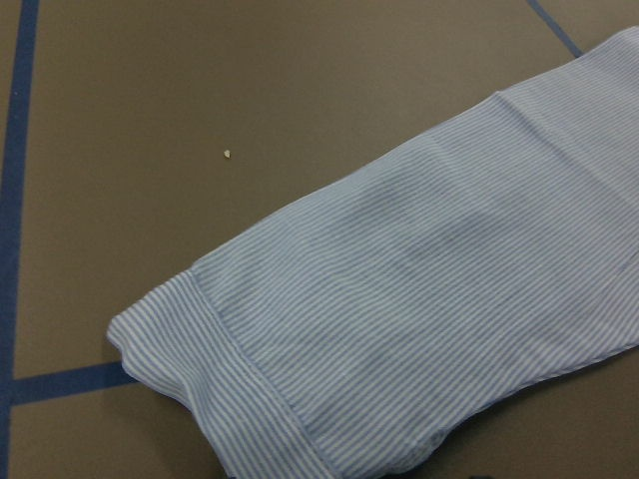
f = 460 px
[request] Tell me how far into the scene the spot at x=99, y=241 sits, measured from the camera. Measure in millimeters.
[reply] 212 millimeters
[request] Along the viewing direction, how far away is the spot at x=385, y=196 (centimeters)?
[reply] 25.6 centimeters
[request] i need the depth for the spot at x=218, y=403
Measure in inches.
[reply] 6.8 inches
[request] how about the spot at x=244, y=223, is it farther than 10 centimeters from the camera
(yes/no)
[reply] yes
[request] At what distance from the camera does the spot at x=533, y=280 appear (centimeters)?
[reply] 24.2 centimeters
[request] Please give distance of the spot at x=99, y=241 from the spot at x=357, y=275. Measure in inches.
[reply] 4.8 inches
